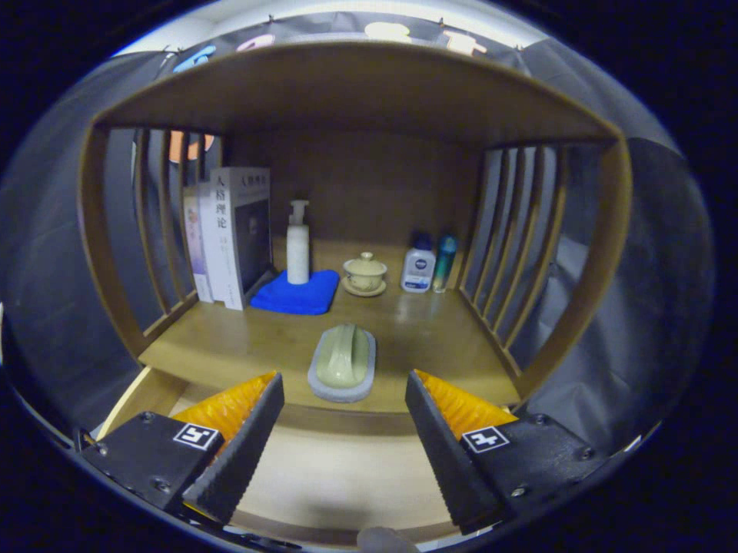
[request] If I drew a straight line from the wooden countertop at 221,346 to the scrubbing brush at 342,361, how long would it be?
[reply] 7.7in
[request] Is the wooden countertop at 221,346 farther from the camera than the white pump bottle at 297,242? Return a boolean.
[reply] false
[request] closest to cam between the countertop stand books at 234,234 and the saucer at 365,293?
[reply] the countertop stand books
[request] Could you work out the distance between the white pump bottle at 297,242 and the teal bottle at 444,261?
[reply] 12.2in
[request] Give the depth of the teal bottle at 444,261 relative to the camera.
[reply] 20.7in
[request] Compare the depth of the folded blue cloth at 295,295 and the scrubbing brush at 342,361; which is closer to the camera?
[reply] the scrubbing brush
